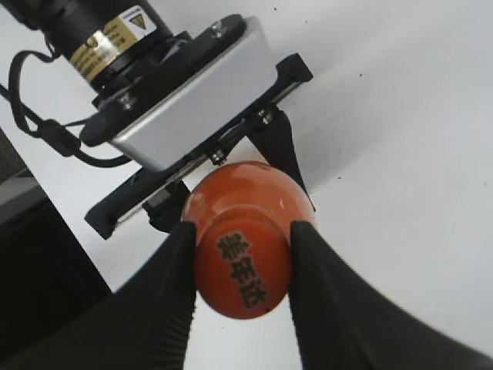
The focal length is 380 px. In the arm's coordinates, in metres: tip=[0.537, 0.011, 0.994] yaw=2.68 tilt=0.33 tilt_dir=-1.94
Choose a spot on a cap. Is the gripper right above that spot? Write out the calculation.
Cap: pixel (243, 266)
Going straight down, the gripper lands at: (244, 250)
Offset right in the image ≈ 0.000 m
Offset up in the image ≈ 0.001 m
Image right, in the arm's axes = (cos(yaw), sin(yaw)) = (cos(2.68), sin(2.68)) = (-0.895, 0.445)
Image up, in the arm's axes = (-sin(yaw), cos(yaw)) = (-0.445, -0.895)
Move = offset right × image right + offset up × image up = 0.000 × (-0.895, 0.445) + 0.001 × (-0.445, -0.895) = (0.000, -0.001) m
New position = tip + move = (0.537, 0.011) + (0.000, -0.001) = (0.537, 0.010) m
Distance to move = √(0.000² + (-0.001)²) = 0.001 m
Lined up (within 0.02 m)? 0.001 < 0.02, so yes
